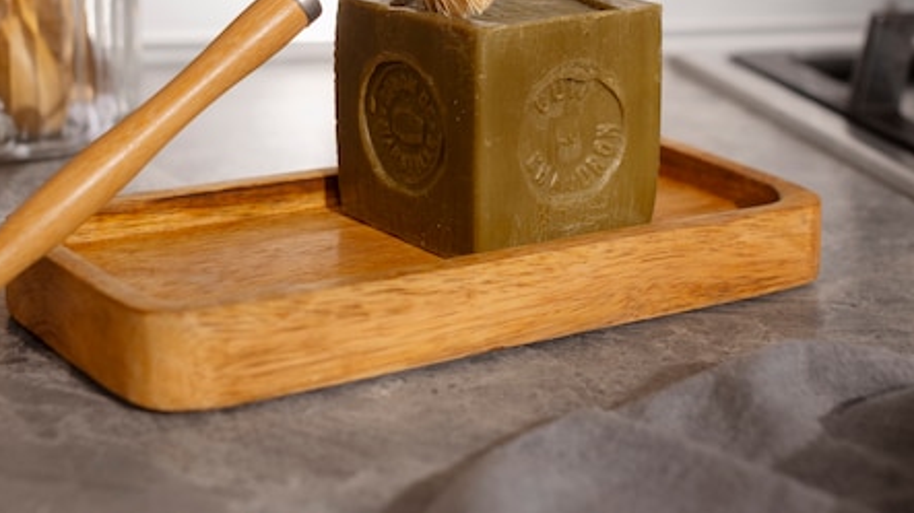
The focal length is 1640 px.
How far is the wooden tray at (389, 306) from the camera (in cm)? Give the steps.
Edges: (10, 316), (820, 209)
Physical size ≈ 30.5 cm
Apparent size = √((820 − 10)² + (316 − 209)²) = 817 px
Distance = focal length × physical size ÷ apparent size = 1640 × 30.5 ÷ 817 = 61.2 cm
